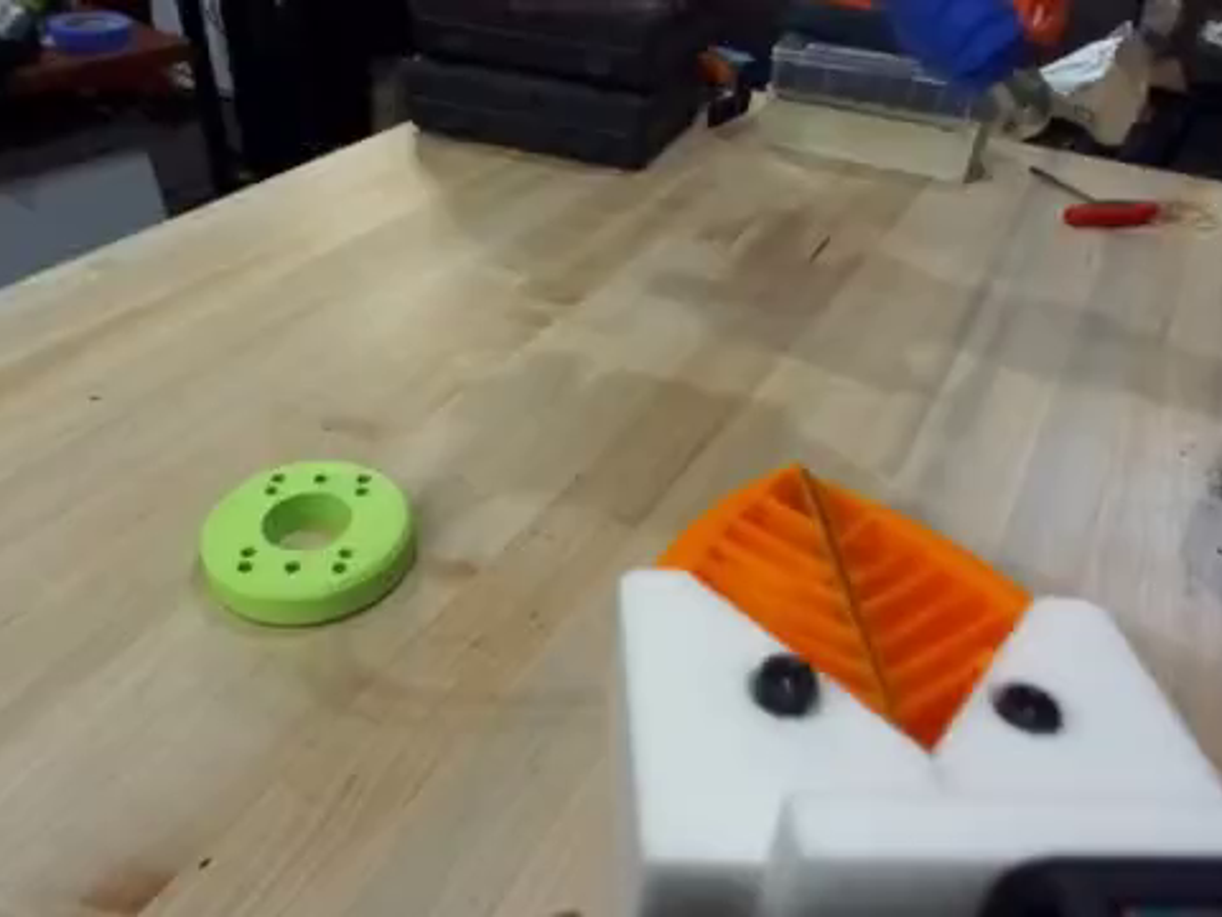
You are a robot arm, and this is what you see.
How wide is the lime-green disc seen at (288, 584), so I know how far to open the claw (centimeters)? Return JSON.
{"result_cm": 8.6}
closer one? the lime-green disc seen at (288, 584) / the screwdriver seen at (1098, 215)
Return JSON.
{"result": "lime-green disc"}
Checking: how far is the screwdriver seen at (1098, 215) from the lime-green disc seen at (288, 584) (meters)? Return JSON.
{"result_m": 0.674}
